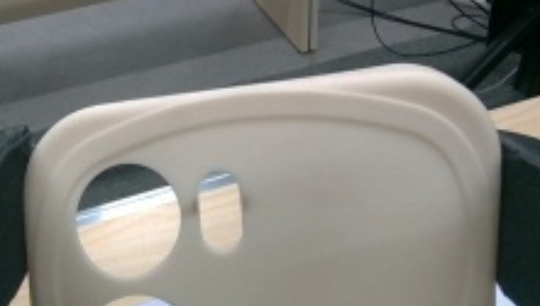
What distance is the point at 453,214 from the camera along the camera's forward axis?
9.6cm

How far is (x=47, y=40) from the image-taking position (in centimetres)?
193.1

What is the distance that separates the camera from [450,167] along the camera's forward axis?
0.094 meters

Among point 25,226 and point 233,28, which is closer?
point 25,226

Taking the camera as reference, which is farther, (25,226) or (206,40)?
(206,40)

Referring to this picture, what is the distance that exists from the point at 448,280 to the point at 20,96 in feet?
5.845

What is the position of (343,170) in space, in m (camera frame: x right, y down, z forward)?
(0.012, 0.003, 0.092)

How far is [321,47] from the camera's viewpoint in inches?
70.25

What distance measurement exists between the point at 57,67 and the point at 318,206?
6.172 ft

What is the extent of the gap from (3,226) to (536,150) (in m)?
0.087

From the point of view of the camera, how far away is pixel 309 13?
5.539 feet

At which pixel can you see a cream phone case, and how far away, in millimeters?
[277, 228], 93 millimeters

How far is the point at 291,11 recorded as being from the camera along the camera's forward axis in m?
1.764

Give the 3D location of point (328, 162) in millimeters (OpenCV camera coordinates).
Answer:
(9, 1, 91)

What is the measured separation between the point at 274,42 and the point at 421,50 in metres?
0.480

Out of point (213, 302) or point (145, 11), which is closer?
point (213, 302)

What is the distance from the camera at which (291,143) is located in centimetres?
8.9

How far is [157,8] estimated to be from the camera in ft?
6.859
